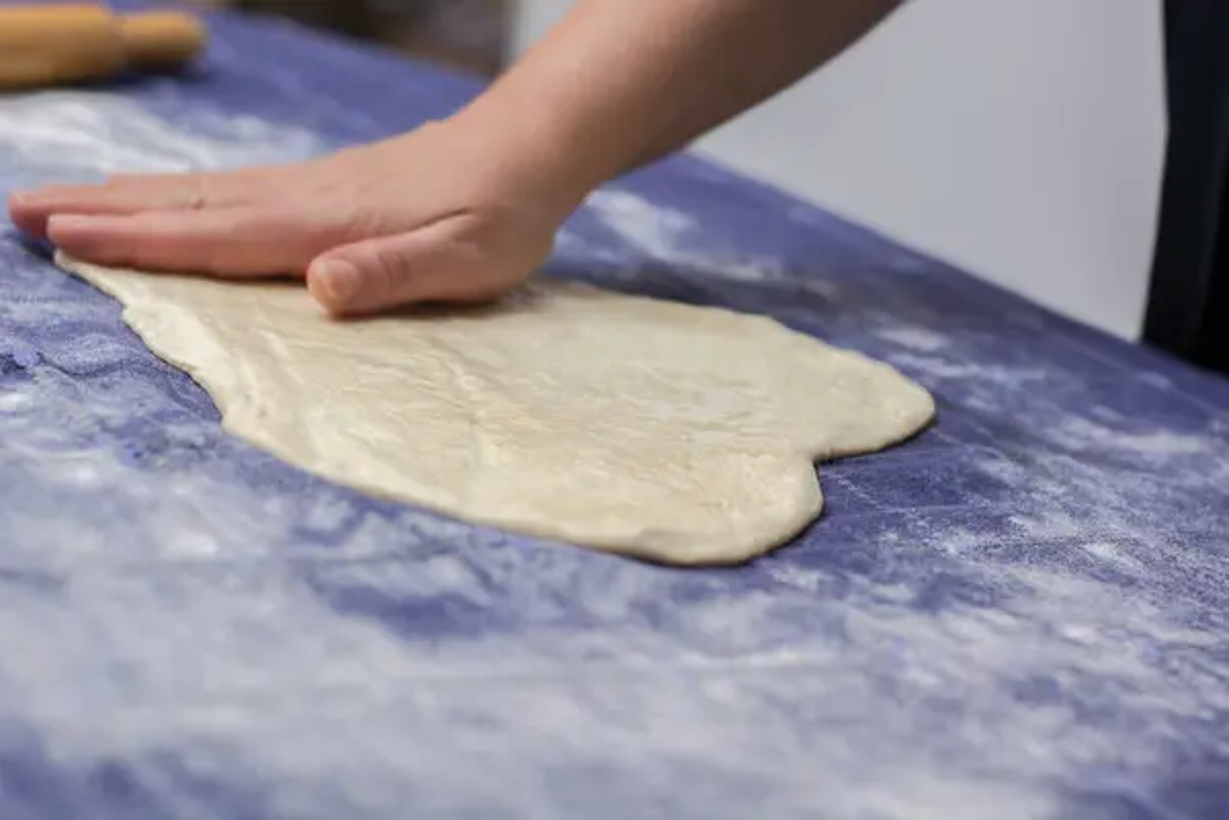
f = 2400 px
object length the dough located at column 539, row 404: 27 cm
